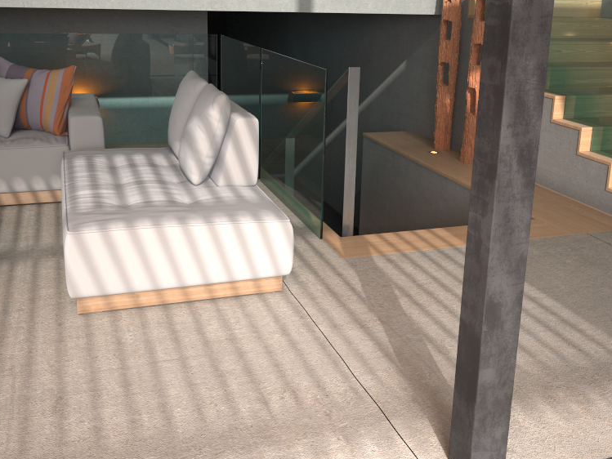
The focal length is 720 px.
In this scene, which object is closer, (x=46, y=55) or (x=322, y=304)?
(x=322, y=304)

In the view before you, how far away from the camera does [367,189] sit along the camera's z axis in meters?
7.25

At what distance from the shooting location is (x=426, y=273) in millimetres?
3740

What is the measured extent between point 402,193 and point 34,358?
4211mm

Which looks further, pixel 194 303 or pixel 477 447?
pixel 194 303

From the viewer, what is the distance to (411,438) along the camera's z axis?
240 centimetres

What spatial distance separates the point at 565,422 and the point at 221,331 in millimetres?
1381

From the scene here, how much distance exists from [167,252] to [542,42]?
75.1 inches

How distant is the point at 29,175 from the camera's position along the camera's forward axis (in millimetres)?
4554

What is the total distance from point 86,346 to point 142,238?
495mm

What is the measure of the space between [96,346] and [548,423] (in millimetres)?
1721

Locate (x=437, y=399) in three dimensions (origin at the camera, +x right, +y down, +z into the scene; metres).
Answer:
(0.47, 0.60, 2.62)

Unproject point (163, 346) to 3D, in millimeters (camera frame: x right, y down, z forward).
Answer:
(-568, 466, 2947)

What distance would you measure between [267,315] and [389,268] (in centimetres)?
84

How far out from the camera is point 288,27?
11027 mm

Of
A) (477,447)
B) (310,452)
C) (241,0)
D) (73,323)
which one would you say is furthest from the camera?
(241,0)

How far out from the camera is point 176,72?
6.32 meters

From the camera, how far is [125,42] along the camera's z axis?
20.0 ft

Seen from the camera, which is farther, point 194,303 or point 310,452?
point 194,303

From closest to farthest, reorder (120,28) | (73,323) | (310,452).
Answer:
(310,452) < (73,323) < (120,28)

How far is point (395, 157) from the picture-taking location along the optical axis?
6557 millimetres

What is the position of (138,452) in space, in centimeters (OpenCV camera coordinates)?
(-52, 69, 231)

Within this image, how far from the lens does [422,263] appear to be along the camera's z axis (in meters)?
3.87
